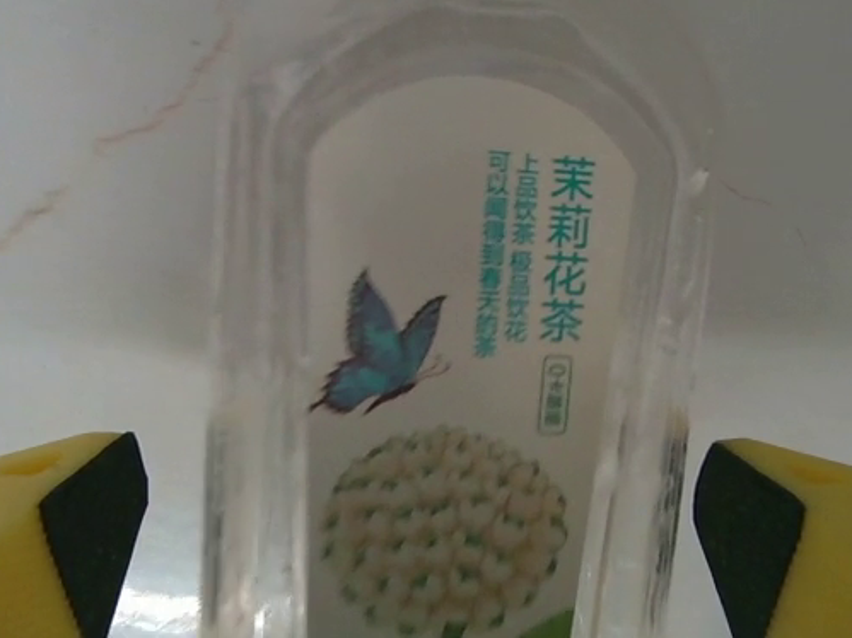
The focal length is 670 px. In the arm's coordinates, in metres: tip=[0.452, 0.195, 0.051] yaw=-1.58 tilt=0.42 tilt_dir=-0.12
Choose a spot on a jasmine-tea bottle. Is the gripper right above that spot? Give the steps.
Jasmine-tea bottle: at (458, 365)
Where the gripper would land: (421, 468)
Gap right in the image ≈ 0.003 m
Gap up in the image ≈ 0.021 m
Image right, in the arm's axes = (cos(yaw), sin(yaw)) = (cos(-1.58), sin(-1.58)) = (-0.009, -1.000)
Image up, in the arm's axes = (-sin(yaw), cos(yaw)) = (1.000, -0.009)
Move = gap right × image right + gap up × image up = 0.003 × (-0.009, -1.000) + 0.021 × (1.000, -0.009) = (0.021, -0.003) m
Goal = tip + move = (0.452, 0.195) + (0.021, -0.003) = (0.473, 0.192) m
Length of the move = √(0.021² + (-0.003)²) = 0.021 m
Lined up (within 0.02 m)? 0.021 ≥ 0.02, so no
